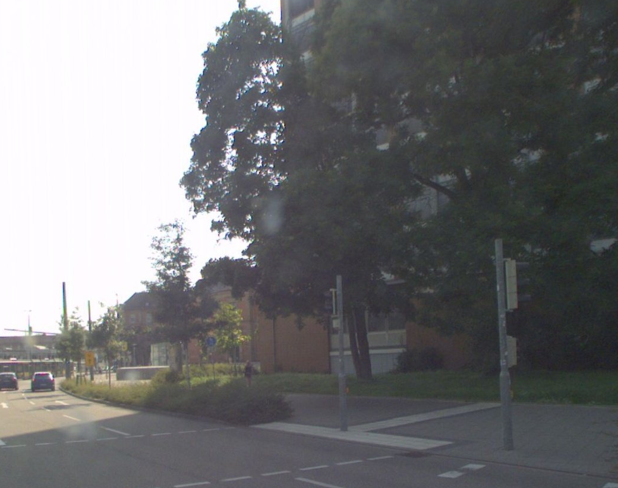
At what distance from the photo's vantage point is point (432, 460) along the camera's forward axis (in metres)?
9.01

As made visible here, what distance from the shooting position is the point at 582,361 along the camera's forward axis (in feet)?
99.2

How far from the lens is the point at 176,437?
1238 centimetres

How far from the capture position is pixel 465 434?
11455mm

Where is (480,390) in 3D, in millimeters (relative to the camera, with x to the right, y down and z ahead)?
(5214, 4467, 18147)

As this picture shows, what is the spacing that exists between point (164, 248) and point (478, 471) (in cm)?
1497

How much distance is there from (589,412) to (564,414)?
1.80 ft

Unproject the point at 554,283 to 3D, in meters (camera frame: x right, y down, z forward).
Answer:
(7.33, 1.30, 18.92)

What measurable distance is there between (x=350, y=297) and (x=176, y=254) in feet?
21.0

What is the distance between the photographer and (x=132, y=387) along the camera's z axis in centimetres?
2410

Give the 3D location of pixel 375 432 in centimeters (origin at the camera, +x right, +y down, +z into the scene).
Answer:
(143, 401, 1236)

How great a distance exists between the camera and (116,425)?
1529cm

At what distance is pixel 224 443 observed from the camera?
11275mm

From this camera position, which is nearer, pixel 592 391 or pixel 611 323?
pixel 592 391

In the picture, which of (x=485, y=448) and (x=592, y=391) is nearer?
(x=485, y=448)

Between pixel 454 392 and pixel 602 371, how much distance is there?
9.11 m

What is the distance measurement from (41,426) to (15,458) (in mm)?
6730

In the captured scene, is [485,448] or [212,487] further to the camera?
[485,448]

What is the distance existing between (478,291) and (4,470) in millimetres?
14311

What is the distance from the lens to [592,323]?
950 inches

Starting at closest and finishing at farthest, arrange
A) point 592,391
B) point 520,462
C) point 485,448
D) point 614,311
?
point 520,462 → point 485,448 → point 592,391 → point 614,311

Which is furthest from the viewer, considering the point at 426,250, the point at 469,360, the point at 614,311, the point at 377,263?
the point at 469,360

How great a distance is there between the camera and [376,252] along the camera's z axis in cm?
2096
